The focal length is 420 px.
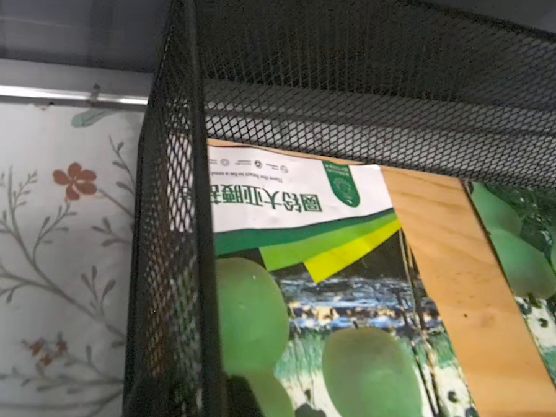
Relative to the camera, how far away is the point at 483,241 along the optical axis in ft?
0.731

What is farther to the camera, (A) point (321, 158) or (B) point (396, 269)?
(A) point (321, 158)

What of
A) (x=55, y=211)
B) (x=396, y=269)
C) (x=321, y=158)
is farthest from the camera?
(x=321, y=158)

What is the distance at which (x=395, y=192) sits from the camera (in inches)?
8.46

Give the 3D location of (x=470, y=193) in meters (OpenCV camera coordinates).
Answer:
(0.093, -0.009, 0.238)

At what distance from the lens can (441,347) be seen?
7.09 inches

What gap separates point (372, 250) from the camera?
0.623 feet

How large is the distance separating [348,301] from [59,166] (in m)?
0.134

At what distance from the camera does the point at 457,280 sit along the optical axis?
20.2cm

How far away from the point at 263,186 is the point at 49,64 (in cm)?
14.7

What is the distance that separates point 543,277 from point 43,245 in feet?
0.734

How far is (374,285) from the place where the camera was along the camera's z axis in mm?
181

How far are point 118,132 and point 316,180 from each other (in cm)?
9.9

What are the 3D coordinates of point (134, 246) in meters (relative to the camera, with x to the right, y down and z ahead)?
(-0.061, 0.015, 0.170)

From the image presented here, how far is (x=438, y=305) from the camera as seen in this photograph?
191 mm

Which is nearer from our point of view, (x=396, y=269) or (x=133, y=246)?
(x=133, y=246)

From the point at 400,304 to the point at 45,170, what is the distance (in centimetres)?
15.8

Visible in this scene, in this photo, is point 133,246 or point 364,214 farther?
point 364,214

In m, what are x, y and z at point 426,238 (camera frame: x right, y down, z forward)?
(0.063, 0.011, 0.207)

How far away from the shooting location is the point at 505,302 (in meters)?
0.208

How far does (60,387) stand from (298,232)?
0.106 meters

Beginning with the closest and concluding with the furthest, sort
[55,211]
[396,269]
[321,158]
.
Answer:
[55,211] → [396,269] → [321,158]

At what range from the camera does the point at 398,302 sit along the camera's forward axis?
18.2cm
